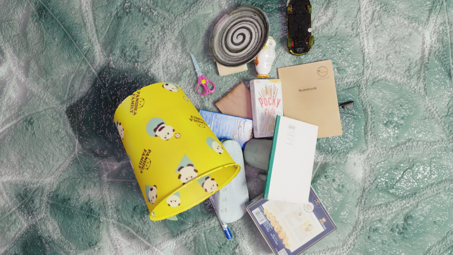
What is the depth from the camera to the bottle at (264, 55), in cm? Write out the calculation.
Edges: (272, 37), (258, 77)
Real size across the view: about 11.6 cm
Size in the image = sqrt((272 - 258)^2 + (77 - 37)^2) = 42 px
Focal length: about 320 px
Depth = focal length * real size / size in the image = 320 * 11.6 / 42 = 88.4 cm
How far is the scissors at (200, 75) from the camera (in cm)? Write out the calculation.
Edges: (192, 53), (200, 95)
Real size across the view: about 12.2 cm
Size in the image = sqrt((200 - 192)^2 + (95 - 53)^2) = 43 px
Depth = focal length * real size / size in the image = 320 * 12.2 / 43 = 90.8 cm
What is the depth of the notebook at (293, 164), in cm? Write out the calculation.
Edges: (296, 119), (284, 201)
Real size across the view: about 21.0 cm
Size in the image = sqrt((296 - 284)^2 + (201 - 119)^2) = 83 px
Depth = focal length * real size / size in the image = 320 * 21.0 / 83 = 81.0 cm
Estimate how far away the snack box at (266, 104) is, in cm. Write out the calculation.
Edges: (265, 79), (269, 136)
Real size across the view: about 15.8 cm
Size in the image = sqrt((269 - 265)^2 + (136 - 79)^2) = 57 px
Depth = focal length * real size / size in the image = 320 * 15.8 / 57 = 88.7 cm
